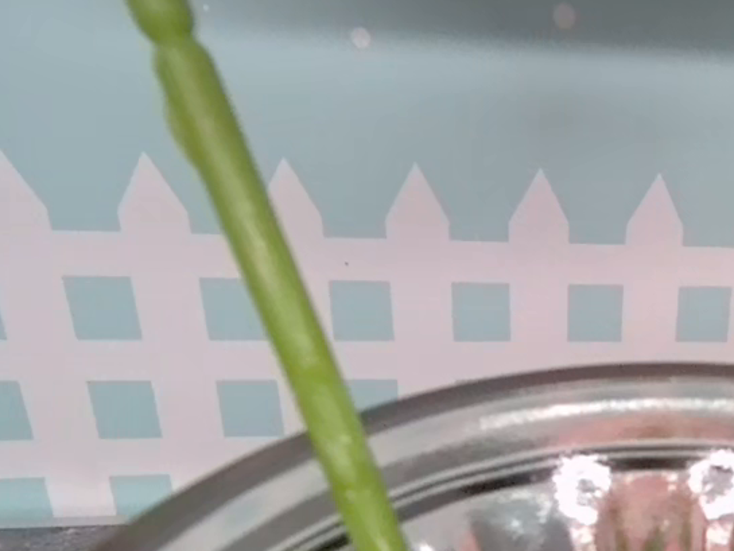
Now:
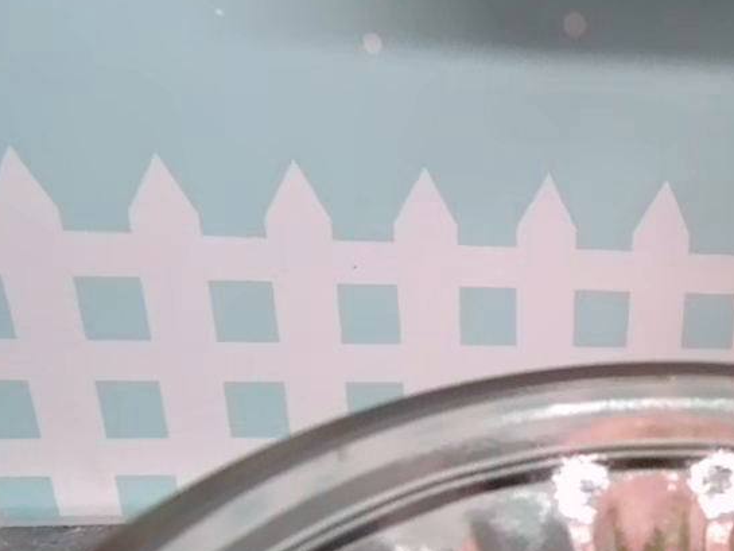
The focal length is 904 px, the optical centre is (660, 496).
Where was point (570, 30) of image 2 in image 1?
[560, 21]
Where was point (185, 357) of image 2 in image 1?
[176, 356]
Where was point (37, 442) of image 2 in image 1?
[29, 443]
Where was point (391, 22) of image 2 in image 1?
[378, 14]
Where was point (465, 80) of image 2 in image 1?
[455, 73]
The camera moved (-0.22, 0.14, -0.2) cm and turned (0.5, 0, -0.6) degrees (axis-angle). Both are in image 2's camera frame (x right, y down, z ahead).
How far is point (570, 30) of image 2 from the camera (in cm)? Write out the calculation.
In image 1: (560, 21)
Lens distortion: small, but non-square pixels can throw off triangulation
Depth by eye ≈ 42.6 cm
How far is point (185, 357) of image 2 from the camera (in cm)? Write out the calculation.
In image 1: (176, 356)
Lens distortion: small, but non-square pixels can throw off triangulation
Depth by eye ≈ 46.1 cm
